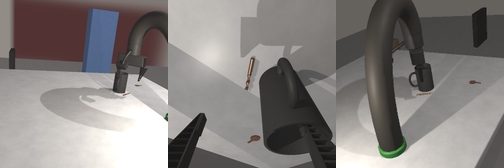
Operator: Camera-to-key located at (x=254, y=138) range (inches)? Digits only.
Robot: 13.2
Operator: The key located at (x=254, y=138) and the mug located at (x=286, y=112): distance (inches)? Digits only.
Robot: 10.2
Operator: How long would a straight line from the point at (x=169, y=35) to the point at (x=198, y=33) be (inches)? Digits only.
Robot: 1.7
